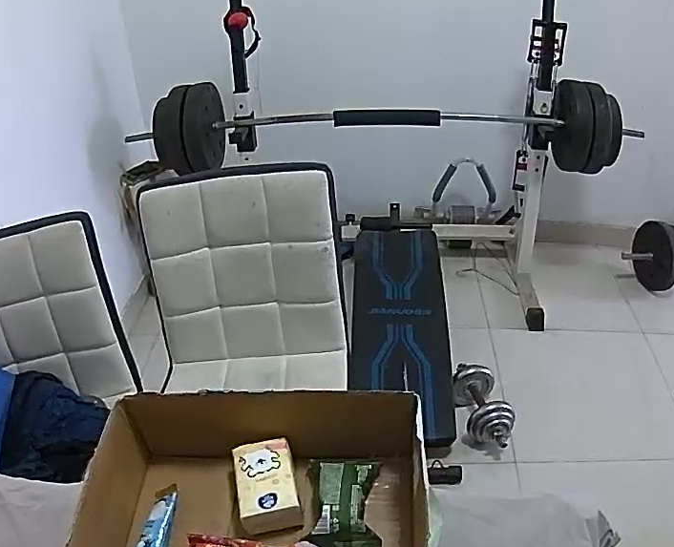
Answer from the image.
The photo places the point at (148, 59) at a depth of 1.98 m.
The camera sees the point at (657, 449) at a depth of 1.42 m.
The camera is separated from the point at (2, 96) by 1.25 m.
